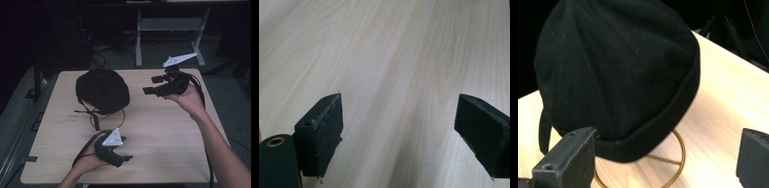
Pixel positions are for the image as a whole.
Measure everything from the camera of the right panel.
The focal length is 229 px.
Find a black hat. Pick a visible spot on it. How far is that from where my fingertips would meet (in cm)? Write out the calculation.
Where the fingertips would meet: pixel (661, 138), depth ≈ 11.2 cm
Black hat: pixel (616, 73), depth ≈ 17.5 cm
Forward = object depth - fingertip depth = 17.5 - 11.2 = 6.3 cm
Right of the fingertips ≈ -3.0 cm
Down from the fingertips ≈ -4.6 cm
Distance = sqrt(forward^2 + right^2 + down^2) = sqrt(6.3^2 + (-3.0)^2 + (-4.6)^2) = 8.4 cm
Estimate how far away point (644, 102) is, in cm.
18.2
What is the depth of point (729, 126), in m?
0.39
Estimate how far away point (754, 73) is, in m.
0.47
